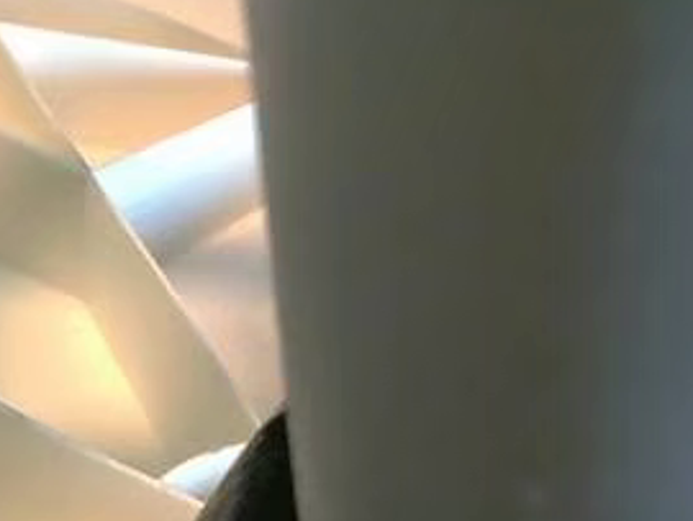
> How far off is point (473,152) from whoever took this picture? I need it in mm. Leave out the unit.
46
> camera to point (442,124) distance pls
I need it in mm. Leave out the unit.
47
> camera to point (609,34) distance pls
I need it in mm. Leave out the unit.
42
